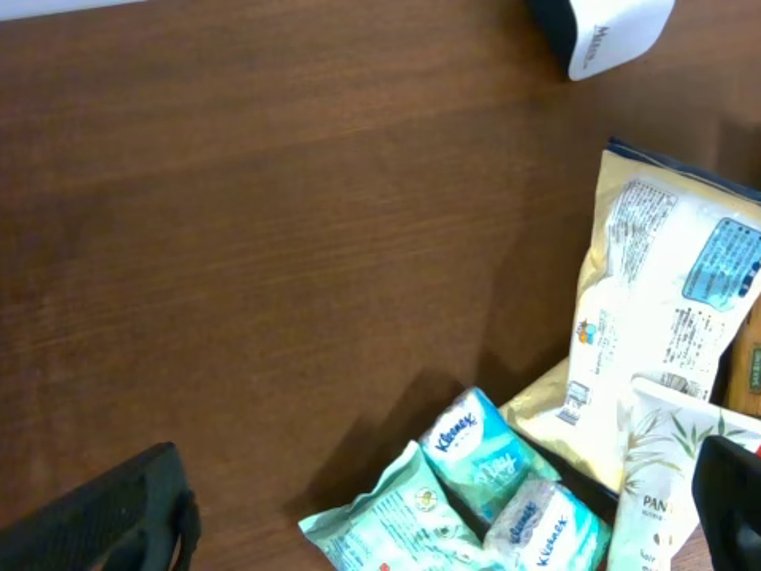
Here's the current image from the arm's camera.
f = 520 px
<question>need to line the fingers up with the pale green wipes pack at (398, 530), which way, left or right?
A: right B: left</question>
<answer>B: left</answer>
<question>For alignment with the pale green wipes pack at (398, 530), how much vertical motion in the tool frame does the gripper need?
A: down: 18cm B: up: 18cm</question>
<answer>A: down: 18cm</answer>
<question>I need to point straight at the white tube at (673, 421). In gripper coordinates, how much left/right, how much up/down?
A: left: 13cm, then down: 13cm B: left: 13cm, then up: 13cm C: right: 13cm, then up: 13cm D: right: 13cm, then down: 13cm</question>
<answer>D: right: 13cm, then down: 13cm</answer>
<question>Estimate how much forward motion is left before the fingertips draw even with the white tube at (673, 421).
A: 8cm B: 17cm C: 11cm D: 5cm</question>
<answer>B: 17cm</answer>
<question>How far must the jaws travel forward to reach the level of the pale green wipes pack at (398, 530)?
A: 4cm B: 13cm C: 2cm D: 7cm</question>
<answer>B: 13cm</answer>
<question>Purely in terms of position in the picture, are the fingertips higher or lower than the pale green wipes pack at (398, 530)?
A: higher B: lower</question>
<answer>A: higher</answer>
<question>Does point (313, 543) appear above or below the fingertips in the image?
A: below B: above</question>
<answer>A: below</answer>
